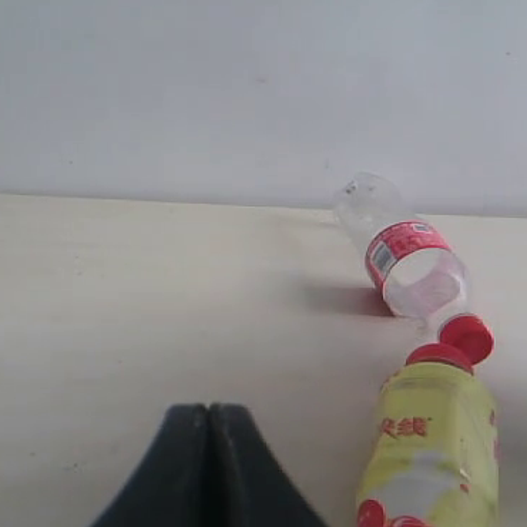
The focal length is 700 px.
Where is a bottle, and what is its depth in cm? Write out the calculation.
Pixel: (426, 500)
Endpoints: (357, 494), (497, 493)
Apparent size = √((497 - 357)² + (494 - 493)²) = 140 px
Actual size ≈ 6.3 cm
Distance from the camera = focal length × actual size / apparent size = 700 × 6.3 / 140 = 31.5 cm
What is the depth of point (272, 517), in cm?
8.1
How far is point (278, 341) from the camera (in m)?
0.501
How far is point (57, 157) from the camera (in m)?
0.663
